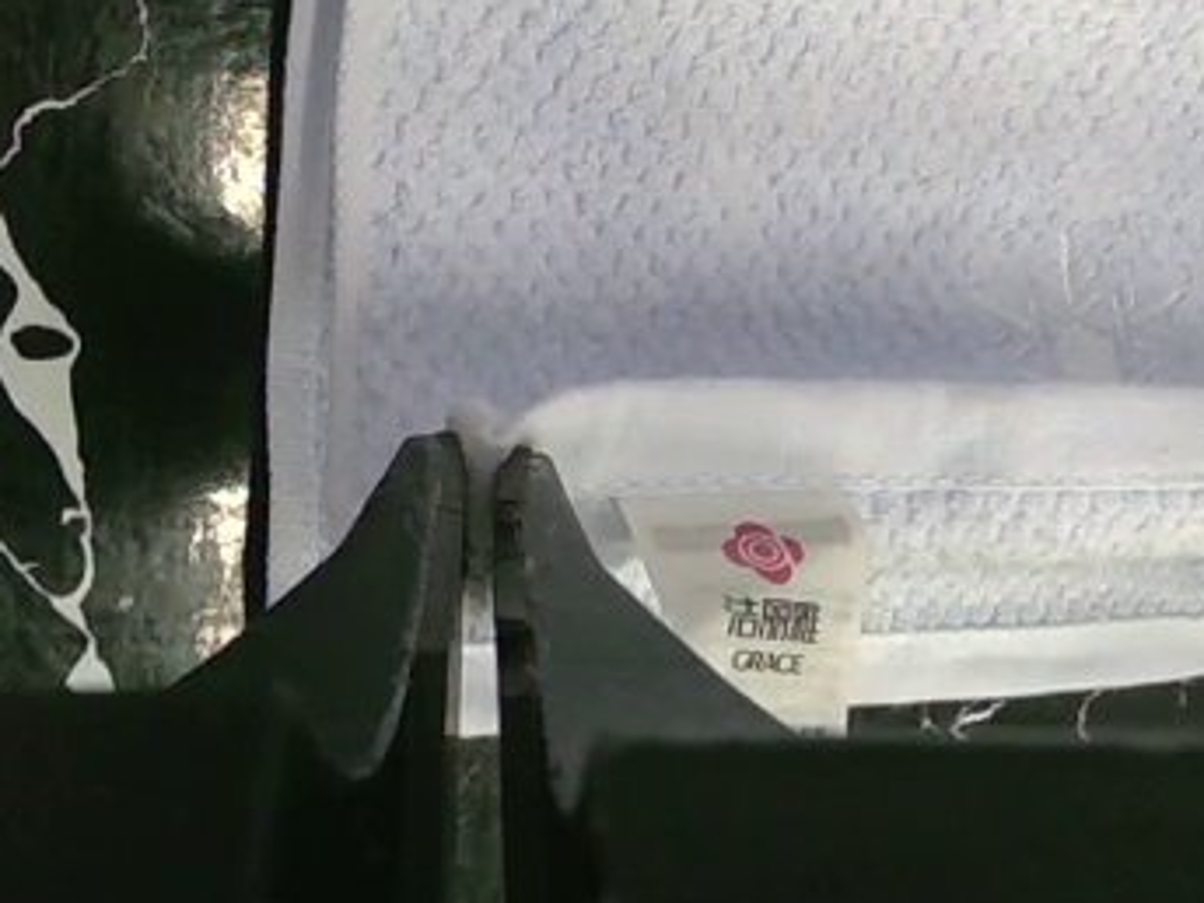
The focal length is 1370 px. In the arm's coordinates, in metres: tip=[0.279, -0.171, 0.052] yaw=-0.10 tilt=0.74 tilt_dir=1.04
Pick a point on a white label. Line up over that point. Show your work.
White label: pixel (785, 600)
Where the gripper would land: (480, 490)
Gap right in the picture ~ 0.040 m
Gap up in the picture ~ -0.018 m
Picture right, in the arm's axes = (cos(yaw), sin(yaw)) = (cos(-0.10), sin(-0.10)) = (0.995, -0.100)
Picture up, in the arm's axes = (-sin(yaw), cos(yaw)) = (0.100, 0.995)
Move = gap right * picture right + gap up * picture up = 0.040 * (0.995, -0.100) + (-0.018) * (0.100, 0.995) = (0.038, -0.022) m
Target = tip + move = (0.279, -0.171) + (0.038, -0.022) = (0.317, -0.193) m
Distance to move = sqrt(0.038**2 + (-0.022)**2) = 0.044 m
Already lined up (within 0.02 m)? 0.044 >= 0.02, so no
